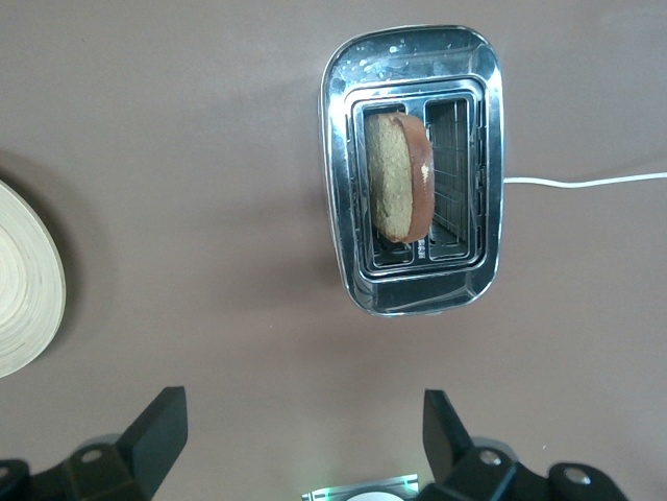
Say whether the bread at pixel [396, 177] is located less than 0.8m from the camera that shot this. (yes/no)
yes
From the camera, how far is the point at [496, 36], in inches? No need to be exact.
The point at [496, 36] sits about 19in away.
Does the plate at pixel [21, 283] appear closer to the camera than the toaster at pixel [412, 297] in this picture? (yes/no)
no
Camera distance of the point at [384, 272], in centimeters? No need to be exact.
The camera is 38cm from the point at [384, 272].
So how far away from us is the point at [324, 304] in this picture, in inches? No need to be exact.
Its depth is about 23in.
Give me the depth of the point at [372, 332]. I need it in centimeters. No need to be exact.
About 59cm from the camera.
